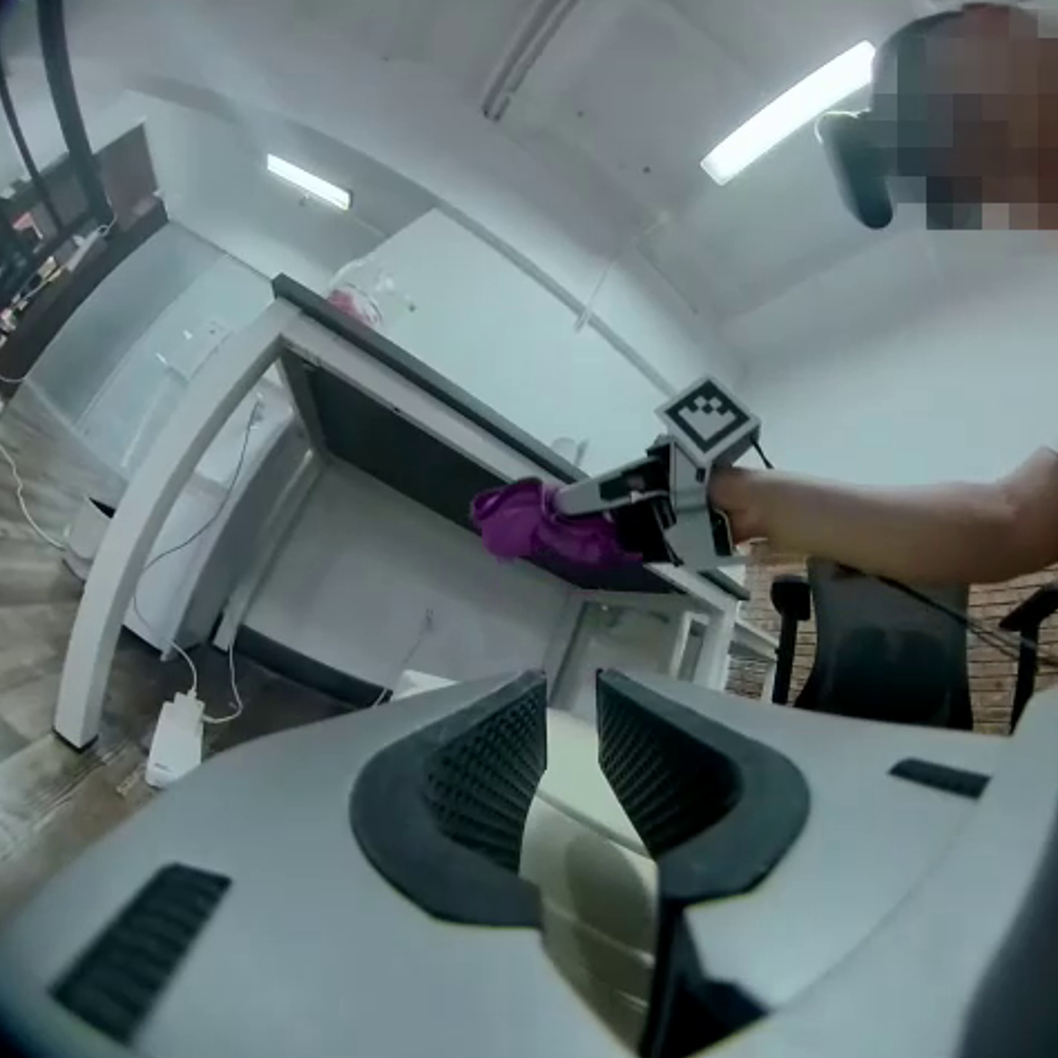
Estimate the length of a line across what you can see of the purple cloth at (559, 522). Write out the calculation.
Physical size ≈ 14.4 cm
Edge pixels: (471, 516), (615, 527)
Apparent size = sqrt((615 - 471)^2 + (527 - 516)^2) = 144 px
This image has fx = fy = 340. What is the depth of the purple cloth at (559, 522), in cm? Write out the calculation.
Distance = focal length * physical size / apparent size = 340 * 14.4 / 144 = 34.0 cm
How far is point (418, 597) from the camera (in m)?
1.11
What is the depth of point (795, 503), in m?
0.24
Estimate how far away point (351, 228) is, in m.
2.35
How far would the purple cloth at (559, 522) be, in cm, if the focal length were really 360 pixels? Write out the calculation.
Distance = focal length * physical size / apparent size = 360 * 14.4 / 144 = 36.0 cm
